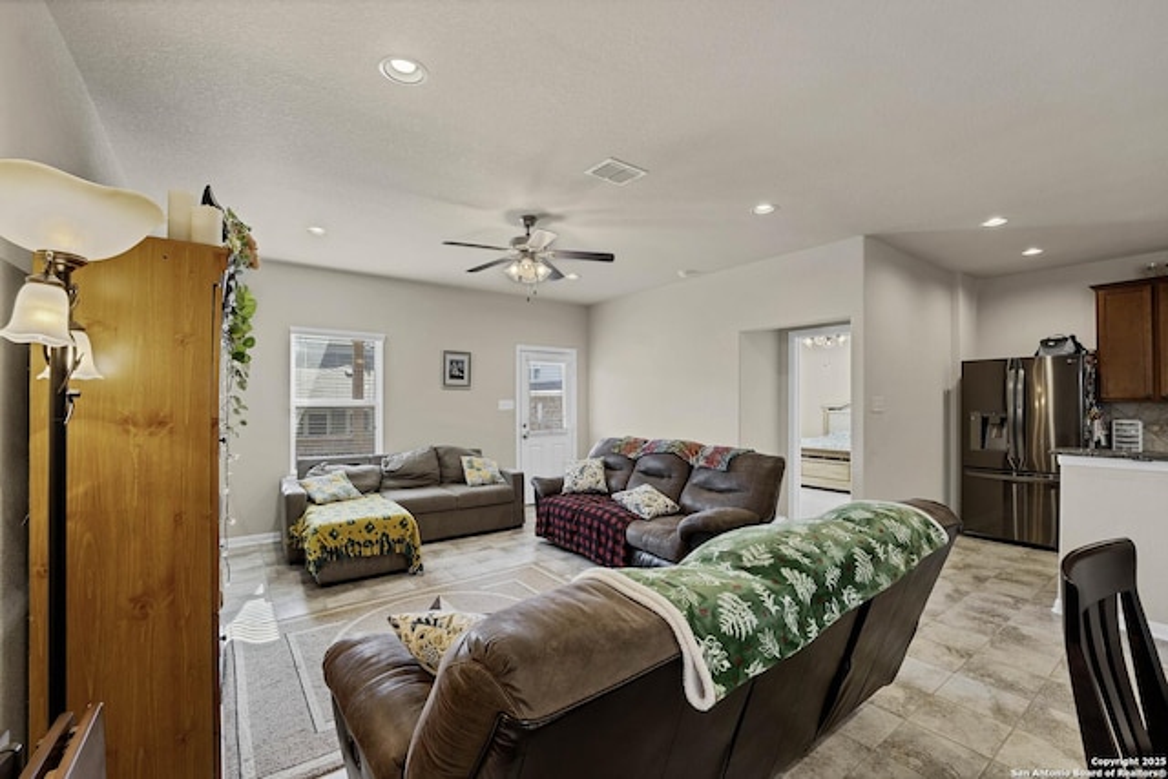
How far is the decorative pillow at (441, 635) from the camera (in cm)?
145.0
